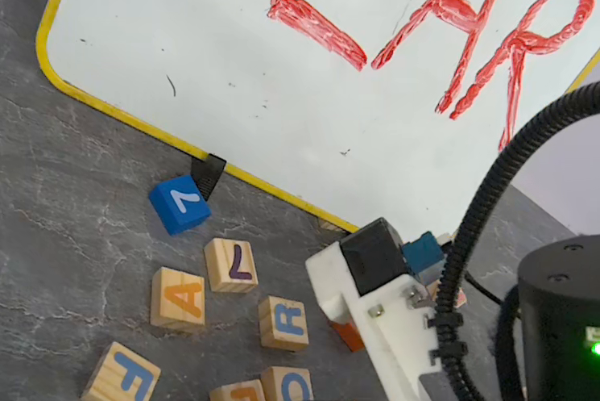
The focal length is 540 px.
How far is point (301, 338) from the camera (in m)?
0.374
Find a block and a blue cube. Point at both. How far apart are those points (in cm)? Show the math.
Block: at (177, 299), depth ≈ 32.5 cm
Blue cube: at (180, 205), depth ≈ 35.5 cm
Gap across the image ≈ 5.6 cm
Depth gap = 35.5 − 32.5 = 3.0 cm
Distance = √(gap across the image² + depth gap²) = √(5.6² + 3.0²) = 6.4 cm
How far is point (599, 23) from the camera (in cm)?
39.5
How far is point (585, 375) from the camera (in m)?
0.156
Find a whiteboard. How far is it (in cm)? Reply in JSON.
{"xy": [362, 35], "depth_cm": 36.0}
